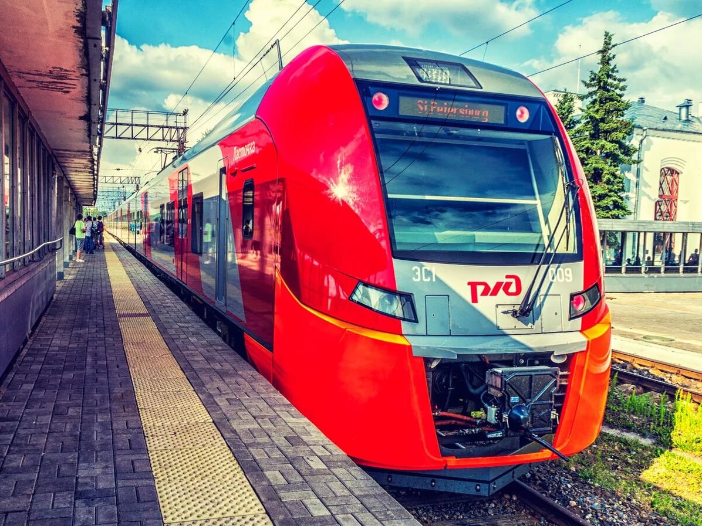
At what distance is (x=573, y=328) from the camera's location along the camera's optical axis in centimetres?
463

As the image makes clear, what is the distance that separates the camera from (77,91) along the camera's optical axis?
27.9ft

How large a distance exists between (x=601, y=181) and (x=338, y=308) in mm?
27357

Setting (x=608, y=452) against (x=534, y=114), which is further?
(x=608, y=452)

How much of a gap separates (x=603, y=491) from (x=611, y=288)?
20211 mm

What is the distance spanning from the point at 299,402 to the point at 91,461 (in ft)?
5.21

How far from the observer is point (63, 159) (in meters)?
16.4

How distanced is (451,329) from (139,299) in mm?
9547

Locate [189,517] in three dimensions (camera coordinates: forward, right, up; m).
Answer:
(3.22, -0.81, -1.29)

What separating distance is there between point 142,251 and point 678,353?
17.6 meters

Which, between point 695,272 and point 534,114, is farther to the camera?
point 695,272

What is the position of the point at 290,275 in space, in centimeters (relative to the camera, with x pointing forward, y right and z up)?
(503, -48, -10)

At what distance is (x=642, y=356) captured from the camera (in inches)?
413

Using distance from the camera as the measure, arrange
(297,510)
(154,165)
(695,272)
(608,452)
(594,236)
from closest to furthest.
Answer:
1. (297,510)
2. (594,236)
3. (608,452)
4. (695,272)
5. (154,165)

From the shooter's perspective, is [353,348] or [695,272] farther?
[695,272]

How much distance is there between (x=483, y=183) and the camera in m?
4.83

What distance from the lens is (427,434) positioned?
4.15 meters

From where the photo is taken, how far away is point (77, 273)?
19016 mm

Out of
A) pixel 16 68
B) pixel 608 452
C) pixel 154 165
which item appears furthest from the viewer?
pixel 154 165

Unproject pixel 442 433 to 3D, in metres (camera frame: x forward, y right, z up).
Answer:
(4.34, 0.62, -1.16)

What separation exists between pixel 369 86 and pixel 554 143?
62.1 inches

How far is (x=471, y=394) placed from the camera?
4492 millimetres

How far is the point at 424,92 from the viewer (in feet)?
15.8
